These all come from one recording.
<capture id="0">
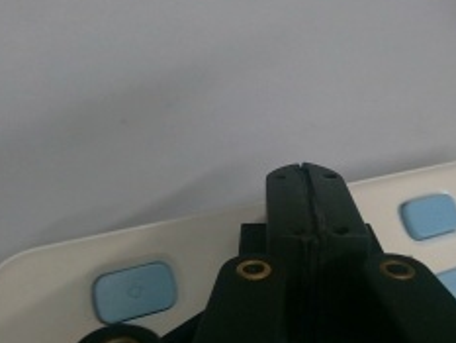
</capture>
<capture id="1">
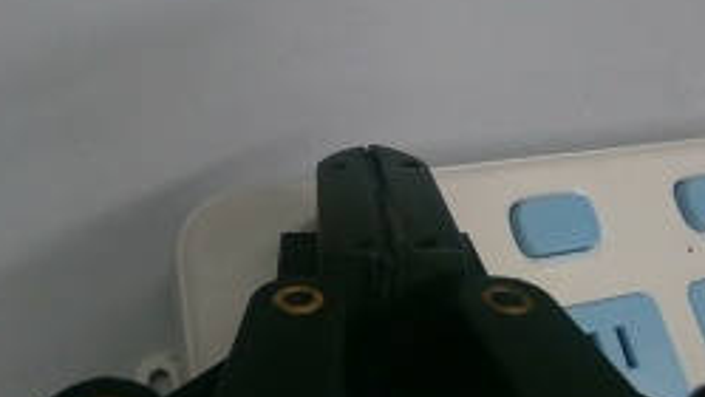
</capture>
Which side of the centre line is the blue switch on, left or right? right
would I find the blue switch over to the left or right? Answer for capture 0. left
